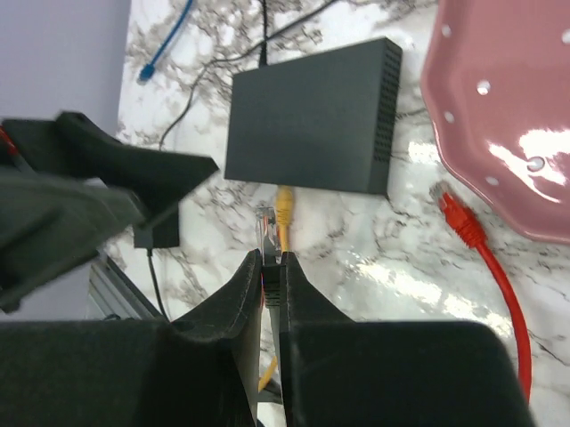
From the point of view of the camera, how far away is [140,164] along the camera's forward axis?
0.239 metres

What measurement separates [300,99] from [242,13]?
0.522ft

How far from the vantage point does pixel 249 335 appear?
0.322 ft

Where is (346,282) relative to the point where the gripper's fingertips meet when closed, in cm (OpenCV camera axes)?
(5.1, 3.1, 11.7)

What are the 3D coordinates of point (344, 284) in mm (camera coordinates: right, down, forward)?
(43, 53, 267)

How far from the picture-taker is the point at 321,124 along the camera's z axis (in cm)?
25.0

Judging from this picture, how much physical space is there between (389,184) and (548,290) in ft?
0.355

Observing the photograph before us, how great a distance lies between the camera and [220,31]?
38.3 cm

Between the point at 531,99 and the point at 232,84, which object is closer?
the point at 531,99

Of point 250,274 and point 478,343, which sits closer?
point 478,343

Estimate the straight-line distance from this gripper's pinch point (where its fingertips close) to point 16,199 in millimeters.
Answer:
114

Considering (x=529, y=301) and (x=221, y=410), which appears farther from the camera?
(x=529, y=301)

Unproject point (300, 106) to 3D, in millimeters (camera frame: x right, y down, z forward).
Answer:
(10, -83, 265)

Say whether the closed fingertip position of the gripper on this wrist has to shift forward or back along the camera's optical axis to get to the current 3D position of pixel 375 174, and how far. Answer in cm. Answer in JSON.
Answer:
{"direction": "forward", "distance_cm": 7.8}

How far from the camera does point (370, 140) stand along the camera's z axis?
0.731 feet

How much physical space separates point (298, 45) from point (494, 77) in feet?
0.554

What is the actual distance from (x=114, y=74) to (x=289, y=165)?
0.485 m

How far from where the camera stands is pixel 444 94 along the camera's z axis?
0.199m

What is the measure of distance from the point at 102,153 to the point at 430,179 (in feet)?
0.726

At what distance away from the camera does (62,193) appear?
148mm

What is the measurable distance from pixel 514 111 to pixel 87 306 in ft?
2.507

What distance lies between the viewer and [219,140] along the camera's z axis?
0.382m

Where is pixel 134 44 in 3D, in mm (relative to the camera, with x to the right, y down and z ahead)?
(-241, -270, 545)

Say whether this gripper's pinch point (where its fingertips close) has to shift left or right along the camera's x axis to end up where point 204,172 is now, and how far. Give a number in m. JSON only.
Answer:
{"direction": "left", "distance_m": 0.050}

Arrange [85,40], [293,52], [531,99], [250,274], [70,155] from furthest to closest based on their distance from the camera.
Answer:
[85,40], [293,52], [70,155], [531,99], [250,274]

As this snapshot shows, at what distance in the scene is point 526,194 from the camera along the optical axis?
0.576 ft

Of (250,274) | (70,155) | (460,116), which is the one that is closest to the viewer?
(250,274)
